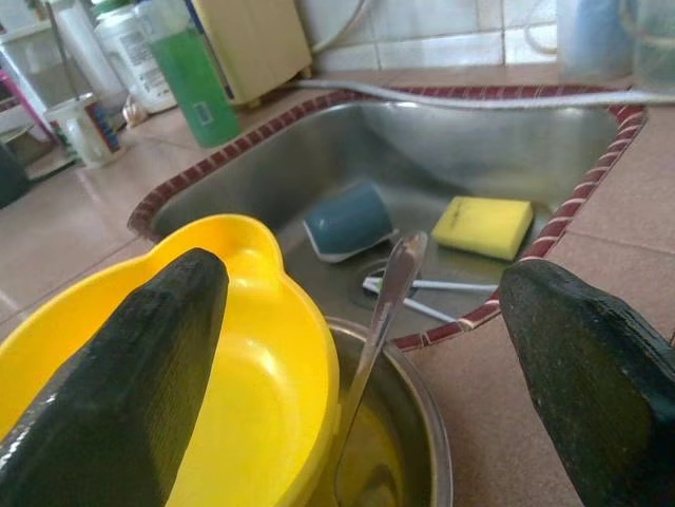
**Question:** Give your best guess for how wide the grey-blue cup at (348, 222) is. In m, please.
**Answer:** It's about 0.096 m across.

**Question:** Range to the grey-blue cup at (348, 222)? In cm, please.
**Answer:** The camera is 49.9 cm from the grey-blue cup at (348, 222).

